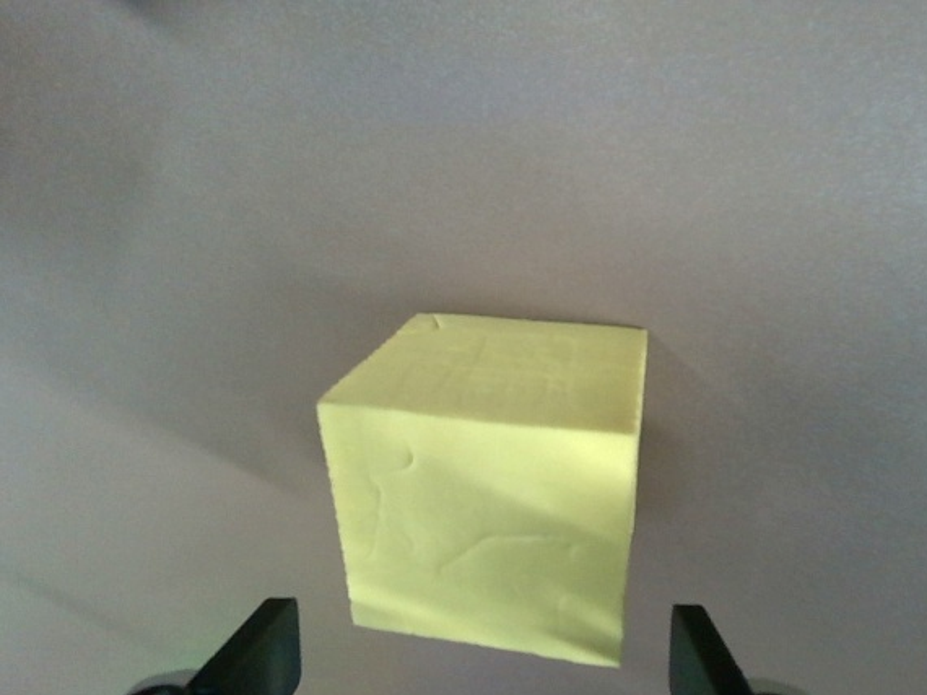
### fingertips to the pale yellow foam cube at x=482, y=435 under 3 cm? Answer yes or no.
No.

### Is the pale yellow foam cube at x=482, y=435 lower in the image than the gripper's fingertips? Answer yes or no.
No.

